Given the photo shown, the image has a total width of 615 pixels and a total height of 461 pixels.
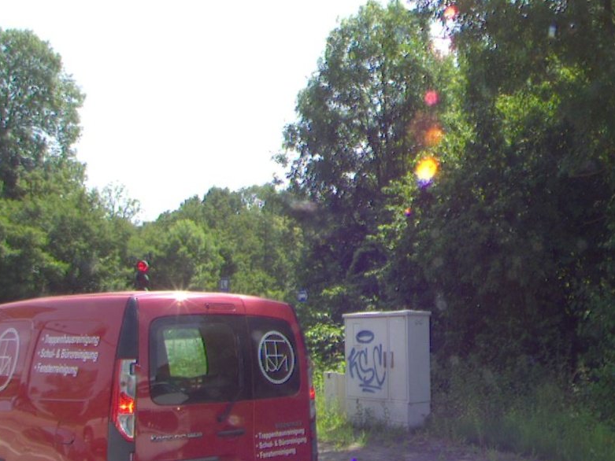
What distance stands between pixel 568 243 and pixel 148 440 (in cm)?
977

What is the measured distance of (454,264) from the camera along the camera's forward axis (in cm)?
1257

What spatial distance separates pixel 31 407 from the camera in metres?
5.22

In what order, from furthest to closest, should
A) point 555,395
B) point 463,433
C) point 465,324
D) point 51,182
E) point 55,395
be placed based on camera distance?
point 51,182 → point 465,324 → point 555,395 → point 463,433 → point 55,395

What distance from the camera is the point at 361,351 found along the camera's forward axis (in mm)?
11251

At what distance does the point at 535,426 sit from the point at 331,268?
900 centimetres

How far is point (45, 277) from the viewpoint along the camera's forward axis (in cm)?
5371

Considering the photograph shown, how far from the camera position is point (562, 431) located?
929 centimetres

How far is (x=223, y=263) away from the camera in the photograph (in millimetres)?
70683

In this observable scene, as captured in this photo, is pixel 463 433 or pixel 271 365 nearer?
pixel 271 365

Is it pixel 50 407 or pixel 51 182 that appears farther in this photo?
pixel 51 182

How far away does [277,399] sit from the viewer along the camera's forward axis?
5215 mm

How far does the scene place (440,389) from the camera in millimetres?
12184

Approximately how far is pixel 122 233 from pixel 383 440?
183ft

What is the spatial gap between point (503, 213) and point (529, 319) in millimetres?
1912

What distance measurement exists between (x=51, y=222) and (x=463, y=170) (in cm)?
4686

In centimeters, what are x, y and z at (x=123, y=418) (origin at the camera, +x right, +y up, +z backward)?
(-108, -107, -457)

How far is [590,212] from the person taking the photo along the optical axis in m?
13.0

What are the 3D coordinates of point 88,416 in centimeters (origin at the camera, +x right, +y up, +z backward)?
(-132, -109, -472)

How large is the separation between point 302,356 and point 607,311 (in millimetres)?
6674

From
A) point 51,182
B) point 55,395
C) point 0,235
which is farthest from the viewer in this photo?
point 51,182

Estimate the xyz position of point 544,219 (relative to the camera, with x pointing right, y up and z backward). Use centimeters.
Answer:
(418, 20, -1344)

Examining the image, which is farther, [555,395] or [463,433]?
[555,395]
